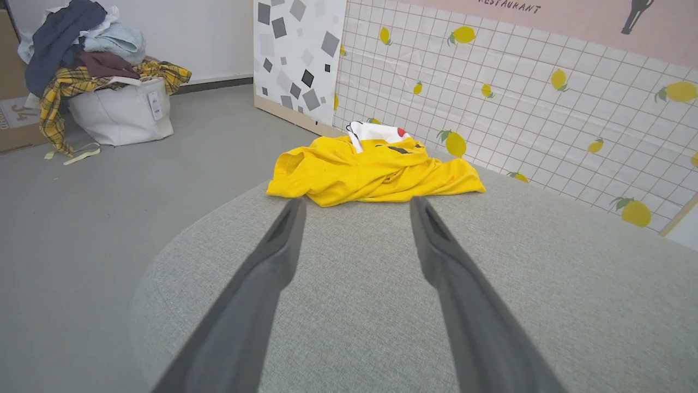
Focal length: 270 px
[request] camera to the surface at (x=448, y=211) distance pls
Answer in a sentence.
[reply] By my estimate, the surface at (x=448, y=211) is 354 mm from the camera.
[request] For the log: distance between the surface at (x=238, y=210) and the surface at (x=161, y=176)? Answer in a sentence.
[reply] Measured in 3D, the distance from the surface at (x=238, y=210) to the surface at (x=161, y=176) is 804 mm.
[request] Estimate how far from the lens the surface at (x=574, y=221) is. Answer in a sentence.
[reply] Measured from the camera, the surface at (x=574, y=221) is 378 mm away.
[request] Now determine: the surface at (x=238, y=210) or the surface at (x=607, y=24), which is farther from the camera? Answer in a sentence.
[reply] Of the pair the surface at (x=238, y=210) and the surface at (x=607, y=24), the one farther out is the surface at (x=607, y=24).
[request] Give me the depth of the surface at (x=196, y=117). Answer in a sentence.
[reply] Looking through the camera, the surface at (x=196, y=117) is about 1347 mm away.
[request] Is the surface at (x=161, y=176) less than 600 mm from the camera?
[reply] no
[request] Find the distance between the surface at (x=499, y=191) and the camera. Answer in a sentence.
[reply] The image puts the surface at (x=499, y=191) at a depth of 423 mm.
